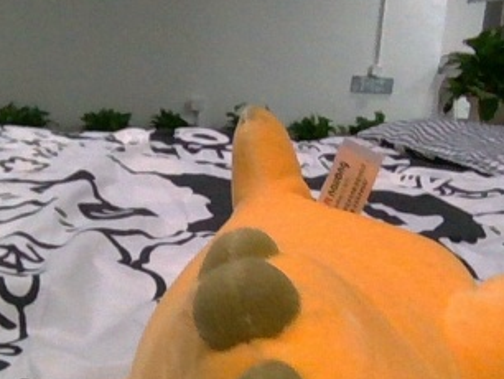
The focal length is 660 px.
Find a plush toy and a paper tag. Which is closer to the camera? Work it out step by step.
Plush toy: at (382, 335), depth: about 14.7 cm
Paper tag: at (350, 178), depth: about 30.3 cm
Depths: 14.7 < 30.3
Closer: plush toy
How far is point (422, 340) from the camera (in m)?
0.179
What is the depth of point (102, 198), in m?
0.770
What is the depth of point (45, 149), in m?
1.048
